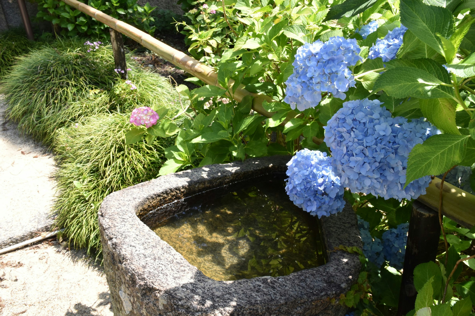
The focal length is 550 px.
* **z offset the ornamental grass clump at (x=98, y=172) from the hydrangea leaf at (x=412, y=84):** 4.4 feet
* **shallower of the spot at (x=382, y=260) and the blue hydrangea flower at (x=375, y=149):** The blue hydrangea flower at (x=375, y=149)
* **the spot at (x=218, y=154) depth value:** 5.8 feet
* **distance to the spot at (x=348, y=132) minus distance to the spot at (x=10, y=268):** -3.3 feet
